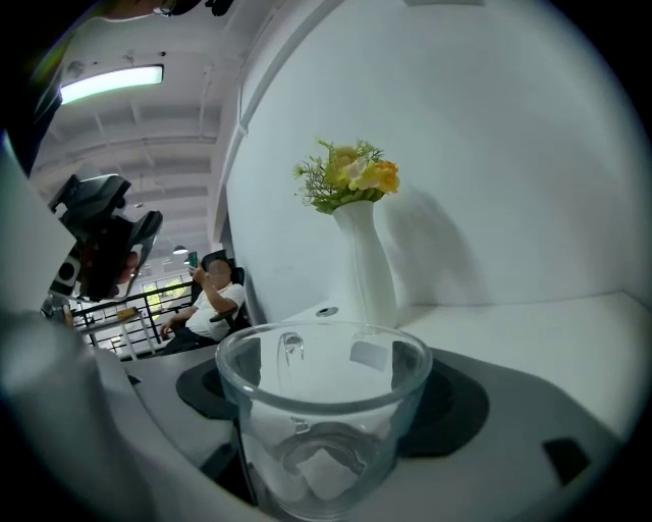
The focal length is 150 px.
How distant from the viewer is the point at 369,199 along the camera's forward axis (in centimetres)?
24.6

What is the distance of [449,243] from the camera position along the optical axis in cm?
25.6

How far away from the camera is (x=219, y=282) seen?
1.07m

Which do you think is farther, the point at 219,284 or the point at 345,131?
the point at 219,284

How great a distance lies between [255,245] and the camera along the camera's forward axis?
3.558 ft

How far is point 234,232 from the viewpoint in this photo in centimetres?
159.2

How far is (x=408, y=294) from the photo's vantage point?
33.6 centimetres

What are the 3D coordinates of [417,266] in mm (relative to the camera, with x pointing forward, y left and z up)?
(313, -201, -11)

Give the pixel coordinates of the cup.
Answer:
(320, 419)

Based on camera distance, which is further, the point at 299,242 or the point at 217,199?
the point at 217,199

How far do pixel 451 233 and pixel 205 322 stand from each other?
55.75 inches

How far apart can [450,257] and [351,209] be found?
22.0 cm

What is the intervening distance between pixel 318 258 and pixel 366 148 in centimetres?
39.6

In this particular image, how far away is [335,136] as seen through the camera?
405 mm

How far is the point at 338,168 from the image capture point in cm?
22.9

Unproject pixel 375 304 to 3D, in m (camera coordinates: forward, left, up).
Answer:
(0.247, -0.082, -0.072)

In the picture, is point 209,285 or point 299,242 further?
point 209,285

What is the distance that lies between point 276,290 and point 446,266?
2.820 ft
